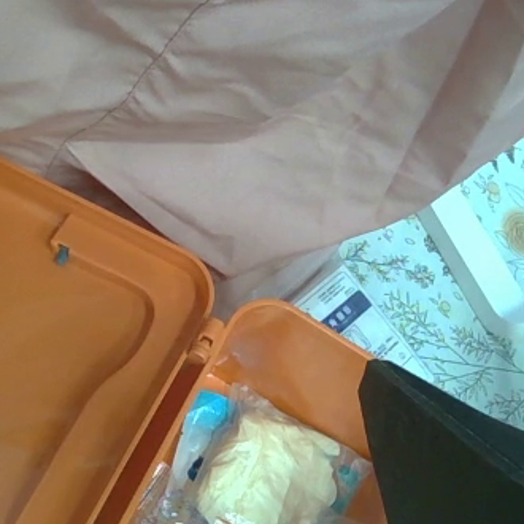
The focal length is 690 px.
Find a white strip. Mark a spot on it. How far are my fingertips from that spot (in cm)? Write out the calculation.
Where the fingertips would meet: at (171, 373), depth ~ 14.9 cm
White strip: at (481, 264), depth ~ 47.2 cm
Forward = object depth - fingertip depth = 47.2 - 14.9 = 32.3 cm
Right of the fingertips ~ 21.1 cm
Down from the fingertips ~ -3.4 cm
Straight-line distance = sqrt(forward**2 + right**2 + down**2) = sqrt(32.3**2 + 21.1**2 + (-3.4)**2) = 38.7 cm
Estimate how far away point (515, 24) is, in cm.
25.2
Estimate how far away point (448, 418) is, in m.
0.105
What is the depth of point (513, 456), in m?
0.091
